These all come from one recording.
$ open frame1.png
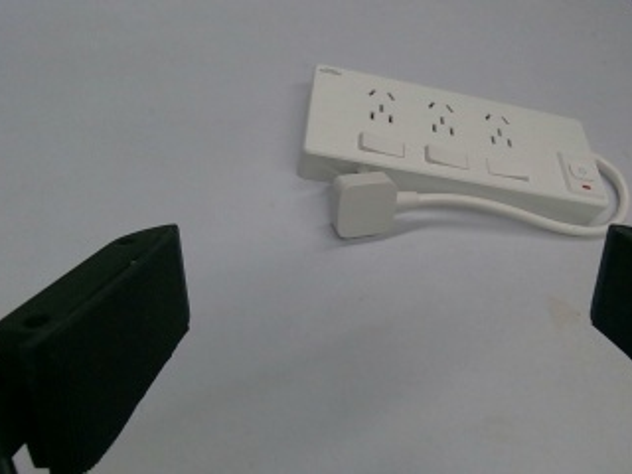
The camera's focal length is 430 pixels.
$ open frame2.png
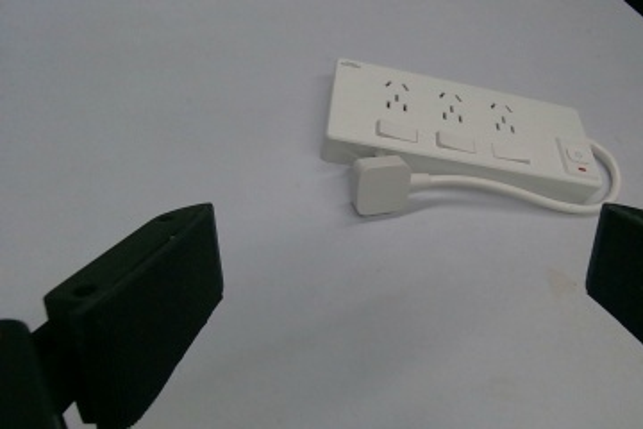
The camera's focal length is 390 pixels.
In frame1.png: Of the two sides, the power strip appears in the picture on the right.
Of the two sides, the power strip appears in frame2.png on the right.
